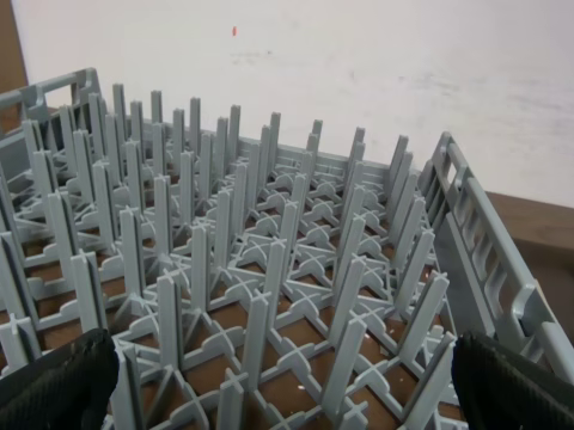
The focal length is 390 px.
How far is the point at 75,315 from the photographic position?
277 mm

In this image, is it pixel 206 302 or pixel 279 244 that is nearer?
pixel 279 244

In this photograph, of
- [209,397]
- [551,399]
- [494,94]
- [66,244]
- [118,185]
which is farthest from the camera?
[494,94]

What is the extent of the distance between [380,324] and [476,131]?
384mm

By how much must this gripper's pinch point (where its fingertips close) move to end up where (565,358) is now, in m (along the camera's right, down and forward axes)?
(0.142, 0.038, 0.099)

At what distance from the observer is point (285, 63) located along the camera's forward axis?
55.7cm

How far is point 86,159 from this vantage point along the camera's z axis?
1.231ft

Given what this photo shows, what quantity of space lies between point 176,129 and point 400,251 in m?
0.292

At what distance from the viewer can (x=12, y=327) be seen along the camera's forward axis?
0.585ft

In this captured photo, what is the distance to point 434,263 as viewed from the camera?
393 mm

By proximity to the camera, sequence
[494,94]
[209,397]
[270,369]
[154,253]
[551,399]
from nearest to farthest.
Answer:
[551,399] → [209,397] → [270,369] → [154,253] → [494,94]

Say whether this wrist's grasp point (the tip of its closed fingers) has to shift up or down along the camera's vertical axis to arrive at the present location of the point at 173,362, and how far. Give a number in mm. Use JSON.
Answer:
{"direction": "down", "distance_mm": 61}

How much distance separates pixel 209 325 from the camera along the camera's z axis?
0.285m

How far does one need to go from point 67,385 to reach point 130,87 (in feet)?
2.028

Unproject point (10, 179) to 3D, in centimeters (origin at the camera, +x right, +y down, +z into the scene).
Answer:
(-30.0, -3.8, 41.3)

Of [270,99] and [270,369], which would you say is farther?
[270,99]

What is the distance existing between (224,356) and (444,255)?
0.234m

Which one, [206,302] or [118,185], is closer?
[206,302]

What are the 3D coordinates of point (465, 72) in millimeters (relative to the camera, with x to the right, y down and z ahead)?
(240, -192, 524)

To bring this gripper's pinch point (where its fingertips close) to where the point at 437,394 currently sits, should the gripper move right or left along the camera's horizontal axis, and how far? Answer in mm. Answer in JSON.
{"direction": "right", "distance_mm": 87}

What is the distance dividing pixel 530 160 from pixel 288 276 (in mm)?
437

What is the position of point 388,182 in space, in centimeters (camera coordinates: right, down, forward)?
(12.9, -4.2, 50.1)

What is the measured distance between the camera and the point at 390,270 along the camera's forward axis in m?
0.373

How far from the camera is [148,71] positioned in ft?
1.950

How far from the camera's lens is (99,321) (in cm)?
24.6

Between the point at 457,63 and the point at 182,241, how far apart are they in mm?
426

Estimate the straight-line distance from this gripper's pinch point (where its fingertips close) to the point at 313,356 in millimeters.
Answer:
200
